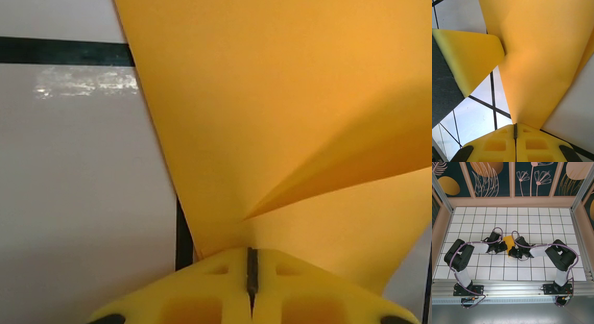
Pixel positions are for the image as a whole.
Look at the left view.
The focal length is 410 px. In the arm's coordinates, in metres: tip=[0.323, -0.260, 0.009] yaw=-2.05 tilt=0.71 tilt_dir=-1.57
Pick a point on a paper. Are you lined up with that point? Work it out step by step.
Paper: pixel (280, 44)
Where the gripper would land, going straight down: (243, 263)
Error right in the image: about 0.010 m
Error up in the image: about 0.050 m
Image right, in the arm's axes = (cos(yaw), sin(yaw)) = (cos(-2.05), sin(-2.05)) = (-0.461, -0.887)
Image up, in the arm's axes = (-sin(yaw), cos(yaw)) = (0.887, -0.461)
Move = error right * image right + error up * image up = 0.010 * (-0.461, -0.887) + 0.050 * (0.887, -0.461) = (0.040, -0.032) m
Goal = tip + move = (0.323, -0.260) + (0.040, -0.032) = (0.363, -0.292) m
Distance to move = sqrt(0.040^2 + (-0.032)^2) = 0.051 m
Lined up (within 0.02 m)? 0.051 >= 0.02, so no
